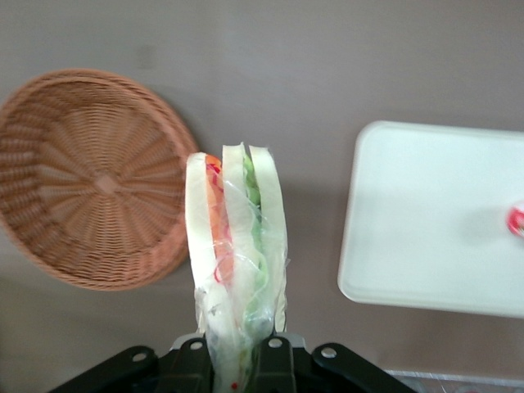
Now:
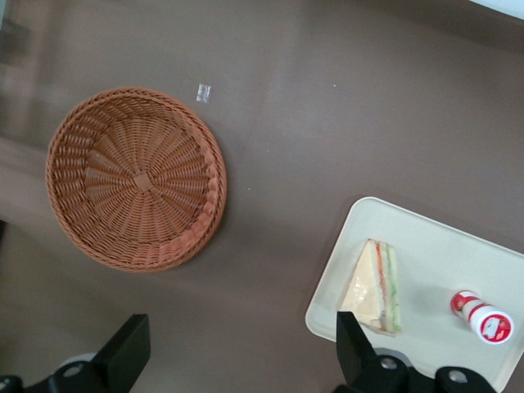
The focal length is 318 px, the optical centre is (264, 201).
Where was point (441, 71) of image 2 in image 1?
out of view
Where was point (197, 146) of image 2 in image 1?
[154, 124]
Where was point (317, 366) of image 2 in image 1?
[366, 333]
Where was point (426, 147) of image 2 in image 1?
[434, 40]
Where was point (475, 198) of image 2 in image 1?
[510, 86]
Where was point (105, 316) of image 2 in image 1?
[119, 342]
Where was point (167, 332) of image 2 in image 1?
hidden
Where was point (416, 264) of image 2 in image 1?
[454, 188]
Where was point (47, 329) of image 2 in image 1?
[65, 371]
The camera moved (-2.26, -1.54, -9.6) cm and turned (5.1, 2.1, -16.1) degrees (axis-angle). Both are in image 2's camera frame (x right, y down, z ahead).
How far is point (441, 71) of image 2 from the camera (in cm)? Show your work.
Same point in image 1: out of view, so can't triangulate
Estimated depth ≈ 51.0 cm
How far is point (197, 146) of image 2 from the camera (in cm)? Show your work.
Same point in image 1: (154, 124)
Lens distortion: small
Without the rotation = (154, 124) rotated by (-5.1, -2.1, 16.1) degrees = (165, 124)
Shift in x = 165 - 197 = -32 px
Pixels from centre = 165 - 264 = -99 px
Depth = (focal length × move right - pixels from centre × move ahead) / shift = (318 × (-2.26) - (-99) × (-9.6)) / (-32) = (-718.68 - 950.4) / (-32) = -1669.08 / (-32) = 52.2 cm
